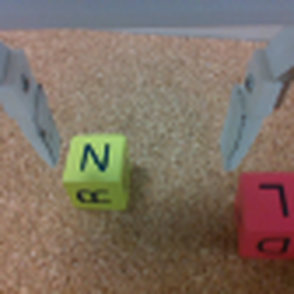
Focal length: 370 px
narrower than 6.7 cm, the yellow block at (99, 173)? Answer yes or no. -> Yes
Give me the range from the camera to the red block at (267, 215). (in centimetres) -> 19.5 cm
